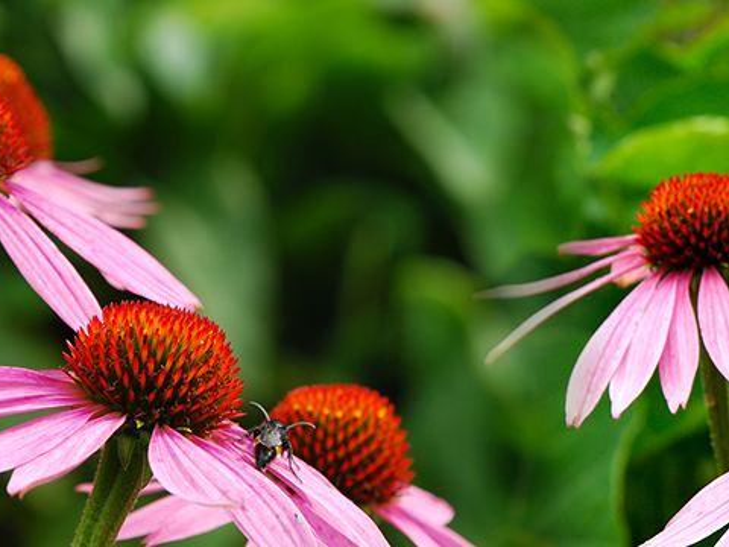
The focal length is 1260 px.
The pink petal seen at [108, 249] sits 279 mm from the camera.
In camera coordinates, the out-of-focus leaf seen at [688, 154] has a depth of 422 mm.
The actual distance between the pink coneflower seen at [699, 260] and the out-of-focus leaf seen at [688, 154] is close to 136 mm.
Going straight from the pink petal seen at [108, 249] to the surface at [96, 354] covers 39 mm.
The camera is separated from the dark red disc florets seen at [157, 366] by 246 mm.
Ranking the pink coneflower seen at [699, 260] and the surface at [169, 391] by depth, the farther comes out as the pink coneflower seen at [699, 260].
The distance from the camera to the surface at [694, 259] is 293 mm.
